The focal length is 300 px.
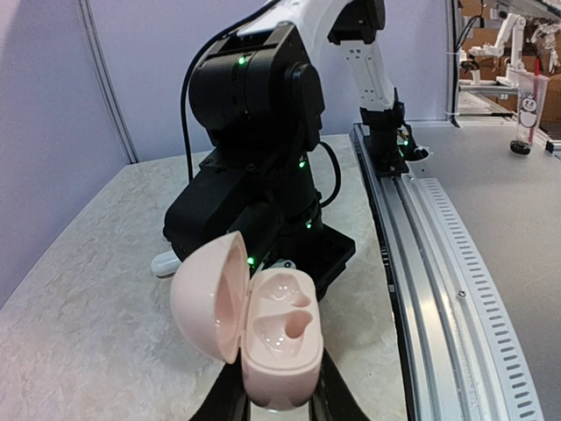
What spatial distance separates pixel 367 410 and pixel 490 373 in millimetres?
132

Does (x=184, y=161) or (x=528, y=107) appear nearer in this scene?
(x=528, y=107)

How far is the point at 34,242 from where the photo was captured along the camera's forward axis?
53.4cm

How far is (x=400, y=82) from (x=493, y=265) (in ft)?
1.899

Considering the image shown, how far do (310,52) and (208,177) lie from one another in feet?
0.383

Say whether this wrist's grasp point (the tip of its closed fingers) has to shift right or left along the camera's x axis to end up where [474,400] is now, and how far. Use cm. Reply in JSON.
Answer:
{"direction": "right", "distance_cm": 18.6}

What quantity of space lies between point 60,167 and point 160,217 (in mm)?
359

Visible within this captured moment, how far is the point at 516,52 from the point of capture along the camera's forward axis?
885 millimetres

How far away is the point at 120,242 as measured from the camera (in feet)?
1.724

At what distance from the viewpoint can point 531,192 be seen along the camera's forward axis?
16.71 inches

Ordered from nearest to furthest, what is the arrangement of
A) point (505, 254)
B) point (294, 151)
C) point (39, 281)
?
point (294, 151) < point (505, 254) < point (39, 281)

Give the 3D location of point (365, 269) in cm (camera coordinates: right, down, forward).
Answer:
(11.5, 8.3, 37.4)

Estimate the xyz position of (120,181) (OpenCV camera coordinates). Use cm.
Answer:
(-45.7, -7.3, 78.3)

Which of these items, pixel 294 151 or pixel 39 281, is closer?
pixel 294 151

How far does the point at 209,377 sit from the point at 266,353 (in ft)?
0.892

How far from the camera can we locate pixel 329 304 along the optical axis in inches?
13.36

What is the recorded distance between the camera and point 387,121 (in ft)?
1.768

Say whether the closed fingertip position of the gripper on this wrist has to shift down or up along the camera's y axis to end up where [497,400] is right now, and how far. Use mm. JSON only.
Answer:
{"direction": "down", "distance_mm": 133}

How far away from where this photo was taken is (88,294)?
41.5 cm

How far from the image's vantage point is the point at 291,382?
0.062m

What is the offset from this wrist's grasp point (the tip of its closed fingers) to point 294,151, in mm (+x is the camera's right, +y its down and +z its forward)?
(11, -89, 100)

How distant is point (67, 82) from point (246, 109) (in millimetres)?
796

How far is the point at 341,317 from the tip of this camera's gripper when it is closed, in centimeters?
25.2

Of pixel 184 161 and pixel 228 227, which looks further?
pixel 184 161

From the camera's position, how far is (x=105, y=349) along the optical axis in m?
0.321

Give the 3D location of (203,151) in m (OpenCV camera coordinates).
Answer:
(-0.232, -0.172, 0.906)

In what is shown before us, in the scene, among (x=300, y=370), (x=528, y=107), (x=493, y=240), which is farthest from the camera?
(x=528, y=107)
